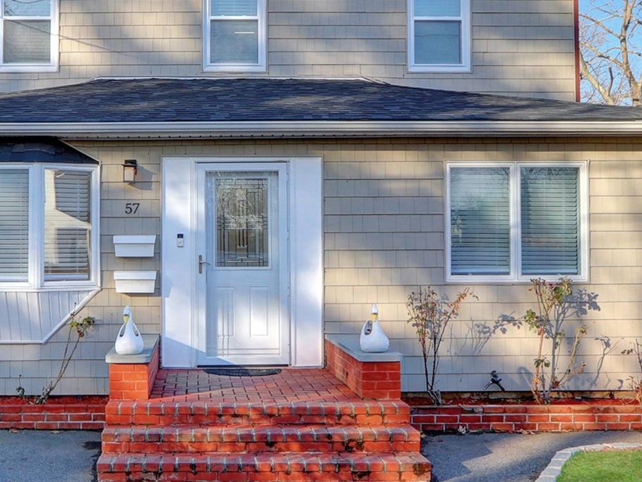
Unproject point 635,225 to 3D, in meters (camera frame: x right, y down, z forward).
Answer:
(3.31, -0.20, 9.72)

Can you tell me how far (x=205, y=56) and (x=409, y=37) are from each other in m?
2.57

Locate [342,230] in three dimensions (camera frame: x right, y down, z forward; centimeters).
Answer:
(21, -13, 935)

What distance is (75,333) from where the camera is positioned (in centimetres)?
899

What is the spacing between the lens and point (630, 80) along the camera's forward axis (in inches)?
1074

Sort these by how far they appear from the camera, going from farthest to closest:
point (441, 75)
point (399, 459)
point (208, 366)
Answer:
point (441, 75), point (208, 366), point (399, 459)

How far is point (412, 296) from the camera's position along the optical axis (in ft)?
30.9

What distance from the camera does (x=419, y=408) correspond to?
8.79m

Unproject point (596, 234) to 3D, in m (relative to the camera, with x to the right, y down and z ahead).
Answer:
(2.89, -0.10, 9.67)

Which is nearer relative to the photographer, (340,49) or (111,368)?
(111,368)

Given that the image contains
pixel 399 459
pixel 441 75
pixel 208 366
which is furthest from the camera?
pixel 441 75

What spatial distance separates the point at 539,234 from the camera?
31.8ft

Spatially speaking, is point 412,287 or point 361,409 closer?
point 361,409

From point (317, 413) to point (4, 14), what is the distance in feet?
21.0

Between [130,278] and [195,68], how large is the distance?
3.09 m

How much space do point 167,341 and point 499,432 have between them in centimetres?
340

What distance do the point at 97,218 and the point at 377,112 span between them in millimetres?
3110

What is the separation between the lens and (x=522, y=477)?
24.2 ft

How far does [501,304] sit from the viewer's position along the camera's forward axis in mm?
9569

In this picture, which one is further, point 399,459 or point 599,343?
point 599,343

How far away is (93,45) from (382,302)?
15.5 feet

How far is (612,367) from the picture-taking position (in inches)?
385

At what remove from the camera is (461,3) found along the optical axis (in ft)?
36.4
